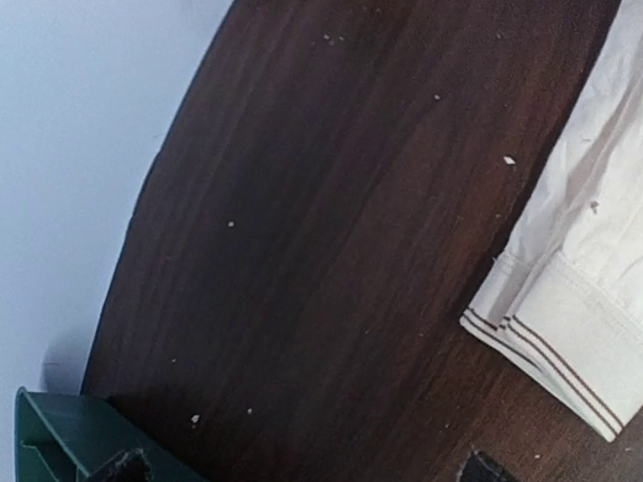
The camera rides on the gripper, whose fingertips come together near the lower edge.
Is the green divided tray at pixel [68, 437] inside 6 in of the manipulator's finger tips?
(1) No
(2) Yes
1
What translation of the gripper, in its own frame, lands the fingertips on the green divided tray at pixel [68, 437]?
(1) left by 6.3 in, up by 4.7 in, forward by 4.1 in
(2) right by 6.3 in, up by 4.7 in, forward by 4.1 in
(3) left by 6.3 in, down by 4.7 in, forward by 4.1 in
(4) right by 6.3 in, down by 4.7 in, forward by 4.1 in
3
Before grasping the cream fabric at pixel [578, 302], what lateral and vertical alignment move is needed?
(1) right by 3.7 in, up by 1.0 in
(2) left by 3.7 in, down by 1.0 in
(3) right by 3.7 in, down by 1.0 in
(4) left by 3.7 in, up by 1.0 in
1
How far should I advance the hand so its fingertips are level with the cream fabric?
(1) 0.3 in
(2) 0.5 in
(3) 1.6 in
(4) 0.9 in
3
